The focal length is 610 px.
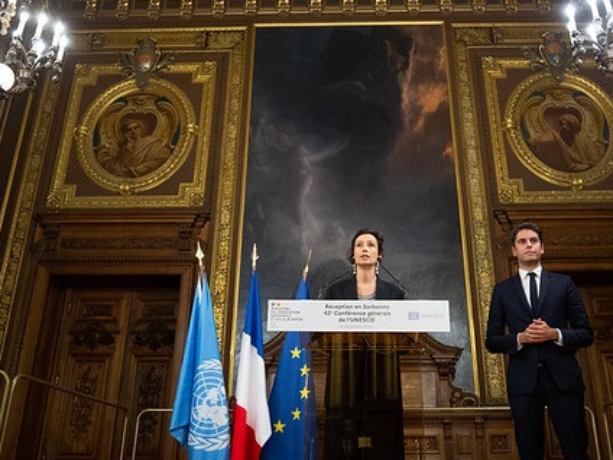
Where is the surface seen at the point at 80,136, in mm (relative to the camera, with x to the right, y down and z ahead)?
(-2917, -1219, 8128)

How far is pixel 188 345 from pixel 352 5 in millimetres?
5415

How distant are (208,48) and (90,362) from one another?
4345mm

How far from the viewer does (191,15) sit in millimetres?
8779

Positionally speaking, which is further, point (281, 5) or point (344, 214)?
point (281, 5)

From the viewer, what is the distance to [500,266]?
6955mm

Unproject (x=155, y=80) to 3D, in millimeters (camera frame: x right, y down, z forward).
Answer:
(-2013, -2017, 8328)

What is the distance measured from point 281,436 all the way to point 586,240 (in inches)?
171

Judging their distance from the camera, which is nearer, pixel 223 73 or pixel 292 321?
pixel 292 321

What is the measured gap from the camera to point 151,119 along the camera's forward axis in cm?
814

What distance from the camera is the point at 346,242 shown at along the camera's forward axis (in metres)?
7.23

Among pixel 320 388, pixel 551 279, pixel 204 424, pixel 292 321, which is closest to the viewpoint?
pixel 292 321

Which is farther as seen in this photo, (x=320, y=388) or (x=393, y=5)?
(x=393, y=5)

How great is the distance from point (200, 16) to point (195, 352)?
5.20 metres

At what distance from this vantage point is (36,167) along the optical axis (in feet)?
26.0

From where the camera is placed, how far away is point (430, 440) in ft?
20.6

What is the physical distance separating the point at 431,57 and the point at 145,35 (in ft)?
13.0

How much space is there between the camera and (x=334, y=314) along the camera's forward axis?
8.34ft

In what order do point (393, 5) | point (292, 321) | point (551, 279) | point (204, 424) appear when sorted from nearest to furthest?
1. point (292, 321)
2. point (551, 279)
3. point (204, 424)
4. point (393, 5)

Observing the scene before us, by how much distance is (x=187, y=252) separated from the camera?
24.0ft

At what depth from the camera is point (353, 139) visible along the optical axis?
7.74 meters

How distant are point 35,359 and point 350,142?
4457 millimetres

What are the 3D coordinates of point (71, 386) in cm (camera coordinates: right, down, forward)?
(-273, 182, 742)
